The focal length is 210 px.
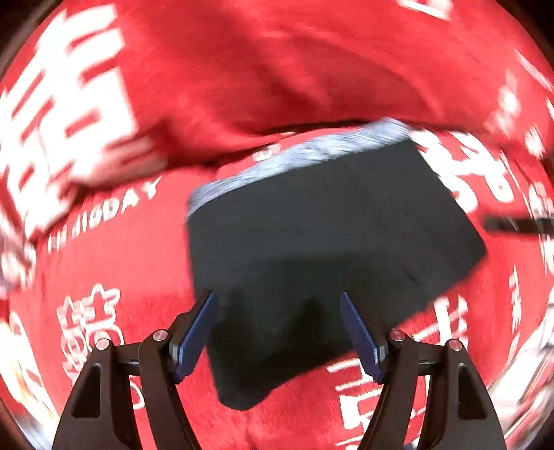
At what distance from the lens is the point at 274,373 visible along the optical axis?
15.0 cm

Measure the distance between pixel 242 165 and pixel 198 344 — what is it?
0.880ft

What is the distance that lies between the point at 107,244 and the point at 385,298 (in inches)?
14.26

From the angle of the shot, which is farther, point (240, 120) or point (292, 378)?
point (240, 120)

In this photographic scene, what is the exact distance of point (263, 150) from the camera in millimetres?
306

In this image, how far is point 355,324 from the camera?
0.091 m

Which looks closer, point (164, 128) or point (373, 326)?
point (373, 326)

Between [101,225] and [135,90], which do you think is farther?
[101,225]

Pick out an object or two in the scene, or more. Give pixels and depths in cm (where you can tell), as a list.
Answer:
- pants (311, 242)
- grey patterned waistband (301, 152)
- red cloth (242, 69): 20.8 cm

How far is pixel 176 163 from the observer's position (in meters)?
0.305

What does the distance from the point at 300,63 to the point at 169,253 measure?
0.295m

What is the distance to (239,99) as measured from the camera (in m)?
0.246

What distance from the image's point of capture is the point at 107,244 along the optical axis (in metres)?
0.250

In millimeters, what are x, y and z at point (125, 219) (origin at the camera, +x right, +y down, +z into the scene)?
(-230, -25, 266)

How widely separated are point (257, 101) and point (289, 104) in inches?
1.81

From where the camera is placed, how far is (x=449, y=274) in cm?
15.5

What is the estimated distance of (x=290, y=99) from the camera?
0.844 feet

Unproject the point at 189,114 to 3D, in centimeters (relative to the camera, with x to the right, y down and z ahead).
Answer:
(-11.3, -15.6, 22.7)
